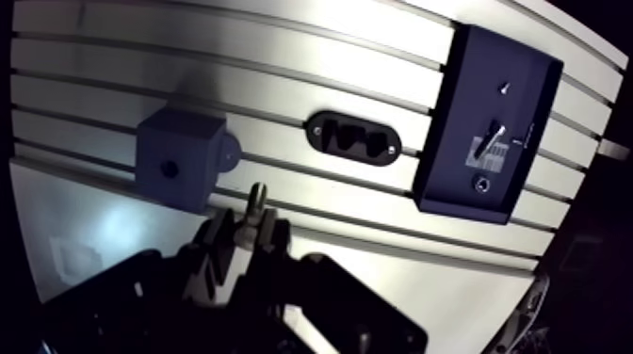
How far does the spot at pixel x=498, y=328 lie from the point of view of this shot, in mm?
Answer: approximately 505 millimeters
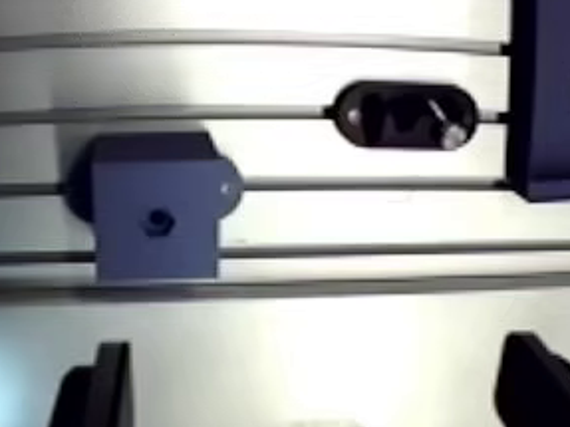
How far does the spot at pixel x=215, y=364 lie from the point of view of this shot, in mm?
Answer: approximately 550 millimeters
